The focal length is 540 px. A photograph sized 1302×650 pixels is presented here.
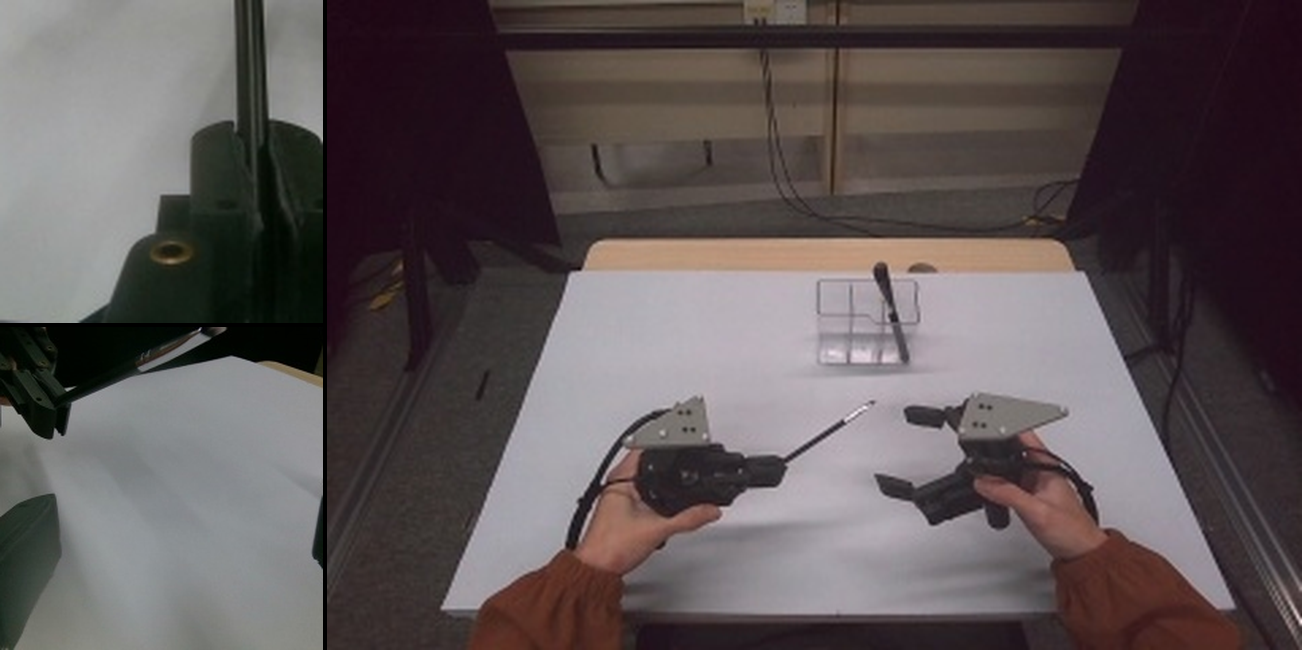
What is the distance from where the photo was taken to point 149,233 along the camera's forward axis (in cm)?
21.0

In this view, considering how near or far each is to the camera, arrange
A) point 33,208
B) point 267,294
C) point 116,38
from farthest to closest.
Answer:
1. point 116,38
2. point 33,208
3. point 267,294

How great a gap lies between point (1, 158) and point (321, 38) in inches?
8.44

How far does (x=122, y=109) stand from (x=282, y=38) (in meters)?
0.127

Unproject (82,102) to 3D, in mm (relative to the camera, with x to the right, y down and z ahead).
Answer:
(-37, -29, 259)

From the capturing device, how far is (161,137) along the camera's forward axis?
0.249m

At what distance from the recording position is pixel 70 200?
216 mm

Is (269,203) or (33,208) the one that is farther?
(33,208)

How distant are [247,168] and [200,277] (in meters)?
0.039

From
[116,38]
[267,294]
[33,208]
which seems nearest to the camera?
[267,294]

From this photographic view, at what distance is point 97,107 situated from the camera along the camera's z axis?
10.16 inches

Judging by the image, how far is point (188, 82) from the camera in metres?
0.282

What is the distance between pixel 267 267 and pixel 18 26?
0.808ft

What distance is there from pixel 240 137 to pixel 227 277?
0.039 m

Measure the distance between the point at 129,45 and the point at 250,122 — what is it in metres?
0.198

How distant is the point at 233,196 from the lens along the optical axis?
8.3 cm

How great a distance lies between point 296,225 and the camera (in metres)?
0.077

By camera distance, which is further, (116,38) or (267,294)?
(116,38)

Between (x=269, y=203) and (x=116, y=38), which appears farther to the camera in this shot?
(x=116, y=38)

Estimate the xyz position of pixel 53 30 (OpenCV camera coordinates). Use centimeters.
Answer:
(-5.9, -7.3, 29.8)

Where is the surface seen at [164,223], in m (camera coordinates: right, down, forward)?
(0.001, 0.010, 0.089)

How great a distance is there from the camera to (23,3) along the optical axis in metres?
0.314

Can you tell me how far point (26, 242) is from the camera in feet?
0.654
